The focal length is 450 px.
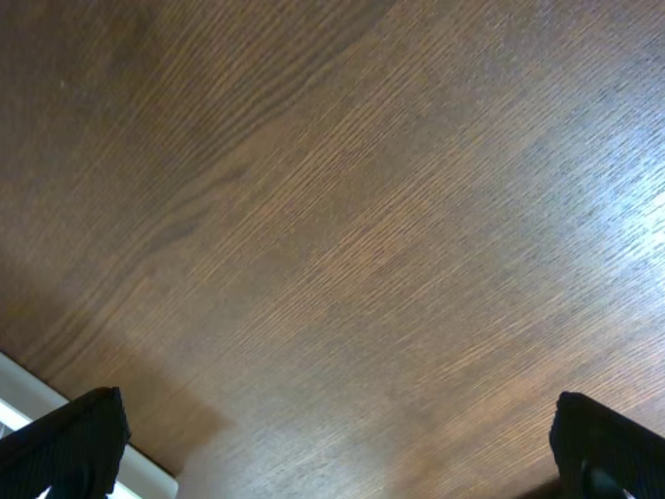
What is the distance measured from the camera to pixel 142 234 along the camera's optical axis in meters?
0.288

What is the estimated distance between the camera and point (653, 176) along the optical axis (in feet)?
0.778

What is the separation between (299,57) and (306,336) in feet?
0.568

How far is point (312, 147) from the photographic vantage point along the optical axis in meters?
0.253

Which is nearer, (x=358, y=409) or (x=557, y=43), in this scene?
(x=557, y=43)

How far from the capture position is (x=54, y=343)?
0.333m

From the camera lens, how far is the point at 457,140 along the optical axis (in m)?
0.242

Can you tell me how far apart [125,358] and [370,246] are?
0.664 ft

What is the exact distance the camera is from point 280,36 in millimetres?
232

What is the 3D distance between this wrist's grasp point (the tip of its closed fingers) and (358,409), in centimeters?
24.3

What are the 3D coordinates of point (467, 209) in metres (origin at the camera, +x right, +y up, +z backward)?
(0.077, 0.023, -0.256)

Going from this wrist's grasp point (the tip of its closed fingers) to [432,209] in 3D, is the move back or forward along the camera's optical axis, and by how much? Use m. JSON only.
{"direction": "forward", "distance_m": 0.164}

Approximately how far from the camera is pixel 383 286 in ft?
0.925

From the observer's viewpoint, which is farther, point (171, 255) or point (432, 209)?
point (171, 255)

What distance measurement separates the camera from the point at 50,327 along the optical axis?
32.8cm

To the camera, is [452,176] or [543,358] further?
[543,358]

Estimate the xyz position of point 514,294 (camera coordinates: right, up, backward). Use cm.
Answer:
(11.2, -2.8, -27.4)

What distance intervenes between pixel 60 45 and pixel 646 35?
0.303m

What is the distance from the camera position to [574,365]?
0.946 ft

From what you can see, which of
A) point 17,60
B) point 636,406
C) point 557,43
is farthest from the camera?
point 636,406

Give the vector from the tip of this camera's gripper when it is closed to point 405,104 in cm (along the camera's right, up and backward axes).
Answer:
(3.8, 11.1, -14.3)

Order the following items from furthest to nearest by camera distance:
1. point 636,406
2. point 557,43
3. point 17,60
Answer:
point 636,406, point 17,60, point 557,43

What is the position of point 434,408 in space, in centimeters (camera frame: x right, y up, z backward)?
(7.2, -11.1, -31.5)

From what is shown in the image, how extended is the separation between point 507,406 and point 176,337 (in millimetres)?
235

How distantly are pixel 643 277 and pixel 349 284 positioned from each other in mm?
173

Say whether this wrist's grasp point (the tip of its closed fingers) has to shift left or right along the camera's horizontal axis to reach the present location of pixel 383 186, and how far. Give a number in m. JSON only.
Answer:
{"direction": "right", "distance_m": 0.028}

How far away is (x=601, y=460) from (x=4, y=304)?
0.376 meters
